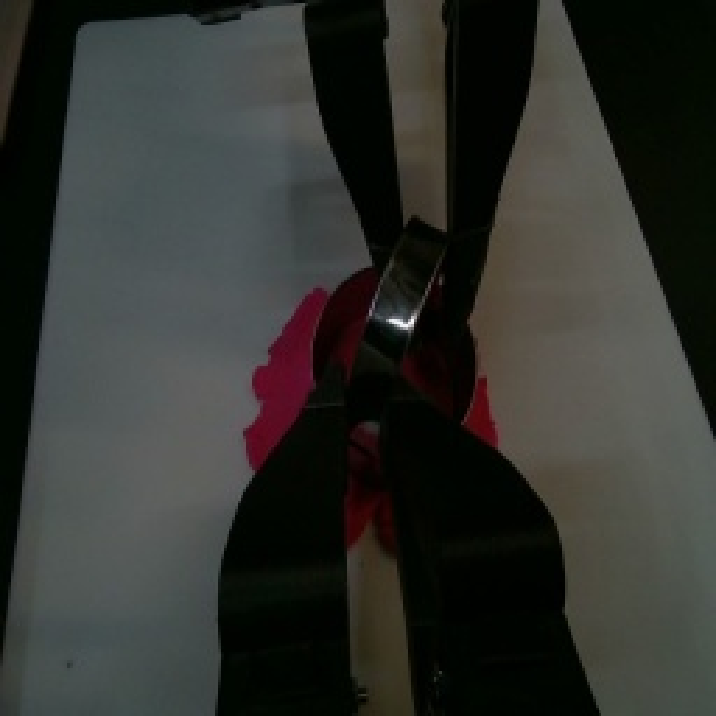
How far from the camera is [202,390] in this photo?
0.586 ft

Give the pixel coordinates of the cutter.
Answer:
(412, 286)

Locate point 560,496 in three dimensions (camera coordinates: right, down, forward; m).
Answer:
(0.078, 0.039, 0.170)

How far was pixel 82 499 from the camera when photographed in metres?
0.166

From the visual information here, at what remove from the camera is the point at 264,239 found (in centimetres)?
19.7

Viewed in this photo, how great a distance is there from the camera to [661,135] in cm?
20.8

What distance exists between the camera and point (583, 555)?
6.52 inches

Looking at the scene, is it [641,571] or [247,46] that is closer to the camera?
[641,571]

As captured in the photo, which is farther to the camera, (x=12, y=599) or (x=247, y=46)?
(x=247, y=46)

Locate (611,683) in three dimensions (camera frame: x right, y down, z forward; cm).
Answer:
(9.1, 8.7, 15.6)

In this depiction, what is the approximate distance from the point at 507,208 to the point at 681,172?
0.281 ft

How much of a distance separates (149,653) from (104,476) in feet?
0.172

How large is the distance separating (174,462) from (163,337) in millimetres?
41

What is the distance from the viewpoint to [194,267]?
0.192 m

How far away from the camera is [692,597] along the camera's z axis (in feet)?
0.537

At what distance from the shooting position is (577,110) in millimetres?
212

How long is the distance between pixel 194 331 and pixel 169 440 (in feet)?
0.117
